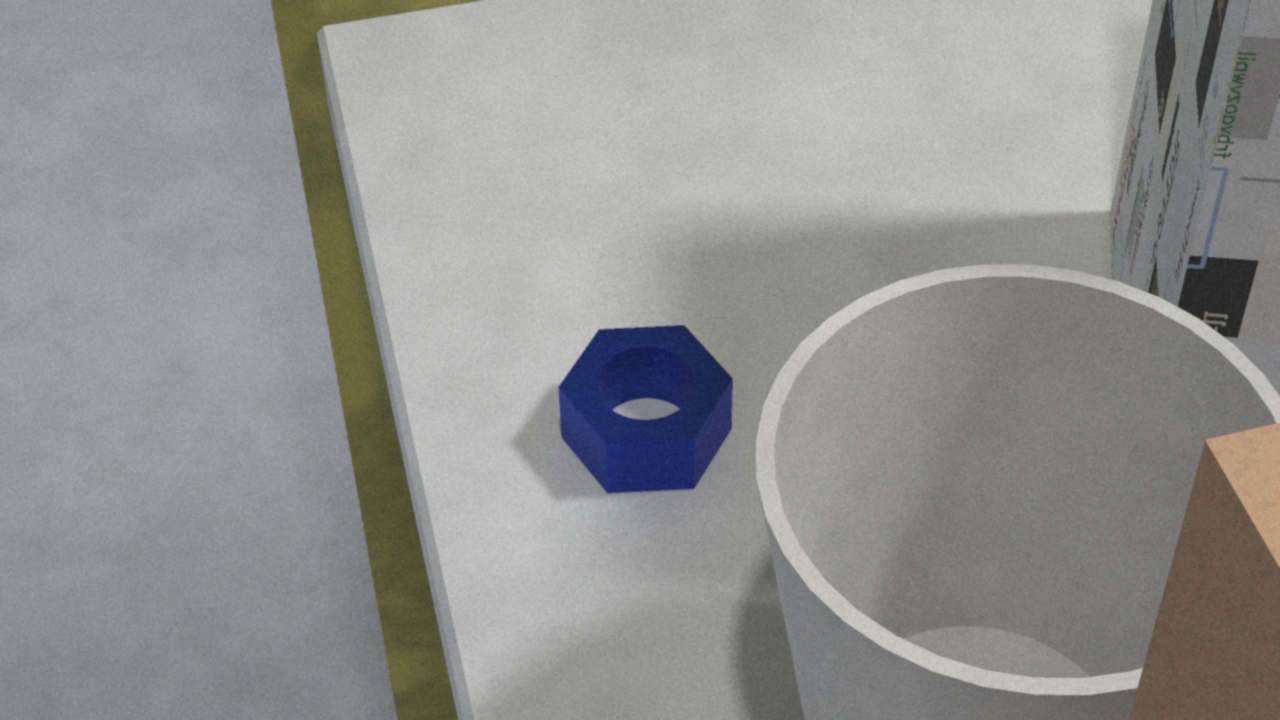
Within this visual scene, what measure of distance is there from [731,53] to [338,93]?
0.10m

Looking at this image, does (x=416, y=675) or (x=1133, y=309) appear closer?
(x=1133, y=309)

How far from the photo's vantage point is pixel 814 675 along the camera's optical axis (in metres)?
0.37

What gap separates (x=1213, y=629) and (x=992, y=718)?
141 mm

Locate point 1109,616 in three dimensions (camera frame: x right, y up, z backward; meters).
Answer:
(0.089, -0.049, -0.422)

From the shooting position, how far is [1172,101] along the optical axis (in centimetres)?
43.6

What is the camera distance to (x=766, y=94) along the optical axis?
1.820 ft

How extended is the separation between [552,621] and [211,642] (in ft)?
3.39

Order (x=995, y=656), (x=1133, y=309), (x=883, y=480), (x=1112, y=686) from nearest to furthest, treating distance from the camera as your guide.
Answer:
1. (x=1112, y=686)
2. (x=1133, y=309)
3. (x=883, y=480)
4. (x=995, y=656)

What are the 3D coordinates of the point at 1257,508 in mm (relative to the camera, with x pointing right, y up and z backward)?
(52, -13, -188)

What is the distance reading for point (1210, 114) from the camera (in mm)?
388

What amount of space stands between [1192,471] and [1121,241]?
0.12 m

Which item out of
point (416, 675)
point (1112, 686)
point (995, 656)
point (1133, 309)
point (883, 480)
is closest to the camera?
point (1112, 686)

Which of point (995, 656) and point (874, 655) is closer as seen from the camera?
point (874, 655)

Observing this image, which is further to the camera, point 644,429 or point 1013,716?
point 644,429

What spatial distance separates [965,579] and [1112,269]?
0.11 metres

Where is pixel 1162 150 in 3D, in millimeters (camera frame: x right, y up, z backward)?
(105, 42, -445)

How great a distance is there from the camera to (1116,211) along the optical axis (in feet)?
1.68

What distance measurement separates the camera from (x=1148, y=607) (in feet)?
1.35

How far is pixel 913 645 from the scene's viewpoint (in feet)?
1.10

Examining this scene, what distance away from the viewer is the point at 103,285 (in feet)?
5.43

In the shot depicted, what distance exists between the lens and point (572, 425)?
471mm

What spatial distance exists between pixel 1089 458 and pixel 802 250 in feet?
0.42
